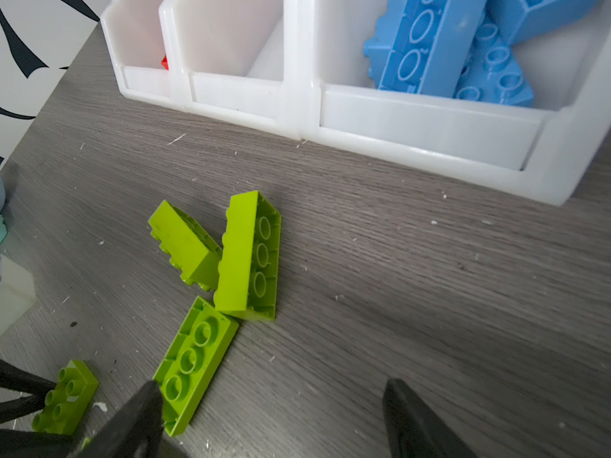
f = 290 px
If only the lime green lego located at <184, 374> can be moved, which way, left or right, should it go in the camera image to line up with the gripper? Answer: Right.
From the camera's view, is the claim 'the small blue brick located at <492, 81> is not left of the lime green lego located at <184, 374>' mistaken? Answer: No.
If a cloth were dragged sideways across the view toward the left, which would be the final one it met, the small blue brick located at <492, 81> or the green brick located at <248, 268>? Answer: The green brick.
